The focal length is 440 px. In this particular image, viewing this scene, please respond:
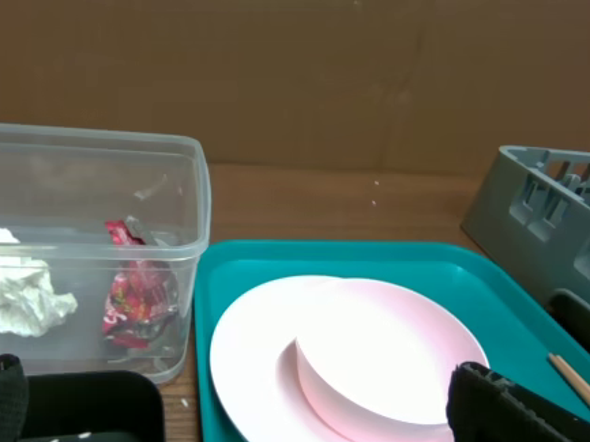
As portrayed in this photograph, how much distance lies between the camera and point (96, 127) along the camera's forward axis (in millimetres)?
555

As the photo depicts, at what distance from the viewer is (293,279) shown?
0.37 m

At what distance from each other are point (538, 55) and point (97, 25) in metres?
0.58

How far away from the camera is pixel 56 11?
479mm

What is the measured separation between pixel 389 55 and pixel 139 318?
0.48 meters

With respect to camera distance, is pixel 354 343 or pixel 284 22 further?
pixel 284 22

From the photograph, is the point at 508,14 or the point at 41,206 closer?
the point at 41,206

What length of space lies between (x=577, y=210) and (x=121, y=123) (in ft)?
1.67

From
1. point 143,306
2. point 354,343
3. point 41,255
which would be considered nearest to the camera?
point 41,255

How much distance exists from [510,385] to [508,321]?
0.36m

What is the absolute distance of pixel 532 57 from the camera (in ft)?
2.12

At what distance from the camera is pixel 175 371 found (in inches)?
11.08

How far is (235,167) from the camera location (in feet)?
1.99

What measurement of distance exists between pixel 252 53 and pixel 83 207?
0.29 metres

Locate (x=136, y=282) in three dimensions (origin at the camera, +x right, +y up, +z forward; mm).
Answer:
(-91, -35, 246)

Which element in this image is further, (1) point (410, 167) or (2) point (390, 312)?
(1) point (410, 167)

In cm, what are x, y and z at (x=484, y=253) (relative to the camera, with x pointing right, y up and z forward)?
(20.8, -3.7, 52.1)

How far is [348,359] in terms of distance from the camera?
0.31 metres

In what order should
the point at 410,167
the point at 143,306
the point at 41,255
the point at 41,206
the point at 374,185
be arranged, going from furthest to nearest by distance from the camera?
the point at 410,167 → the point at 374,185 → the point at 41,206 → the point at 143,306 → the point at 41,255

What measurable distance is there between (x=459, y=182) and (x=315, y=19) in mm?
324

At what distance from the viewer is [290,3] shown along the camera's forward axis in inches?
21.05

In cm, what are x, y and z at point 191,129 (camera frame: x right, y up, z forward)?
(-14.0, 12.3, 58.6)

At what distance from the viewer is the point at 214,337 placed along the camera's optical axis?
29.4cm
